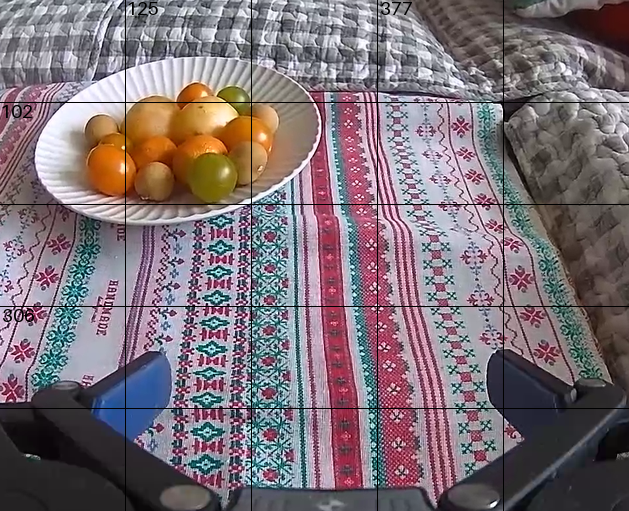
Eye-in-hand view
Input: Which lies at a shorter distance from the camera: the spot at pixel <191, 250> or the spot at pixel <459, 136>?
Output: the spot at pixel <191, 250>
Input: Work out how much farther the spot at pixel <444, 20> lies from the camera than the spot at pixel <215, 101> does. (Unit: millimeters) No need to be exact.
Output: 242 millimeters
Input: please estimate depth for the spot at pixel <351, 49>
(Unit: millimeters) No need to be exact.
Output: 438 millimeters
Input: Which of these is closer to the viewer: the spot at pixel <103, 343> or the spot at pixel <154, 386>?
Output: the spot at pixel <154, 386>
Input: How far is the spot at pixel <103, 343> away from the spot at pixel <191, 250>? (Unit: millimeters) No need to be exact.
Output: 84 millimeters
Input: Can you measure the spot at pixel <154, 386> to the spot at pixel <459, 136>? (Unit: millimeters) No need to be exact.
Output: 361 millimeters
